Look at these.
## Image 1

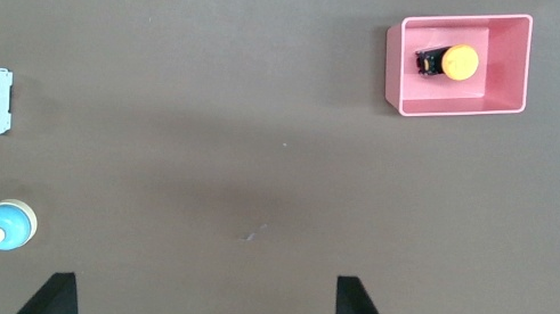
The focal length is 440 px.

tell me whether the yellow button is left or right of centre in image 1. right
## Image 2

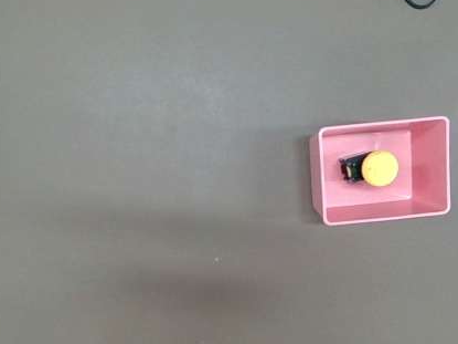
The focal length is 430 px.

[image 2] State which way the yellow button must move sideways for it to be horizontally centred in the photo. left
